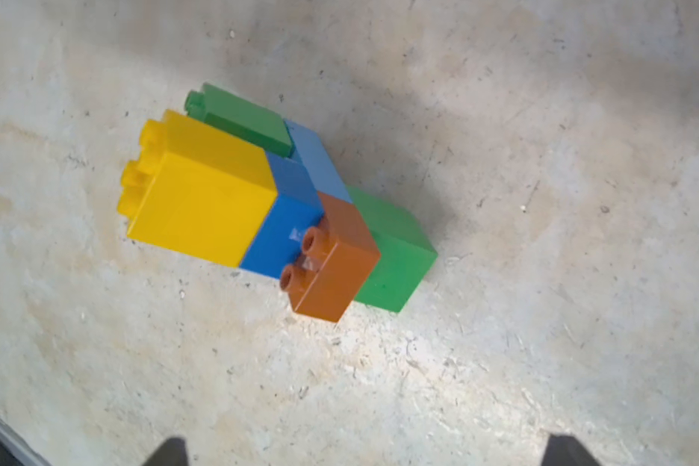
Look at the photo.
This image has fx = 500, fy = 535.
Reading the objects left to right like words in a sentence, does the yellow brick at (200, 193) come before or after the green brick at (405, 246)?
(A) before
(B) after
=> (A) before
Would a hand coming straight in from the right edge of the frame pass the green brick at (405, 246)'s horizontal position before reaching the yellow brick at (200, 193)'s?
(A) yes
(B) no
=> (A) yes
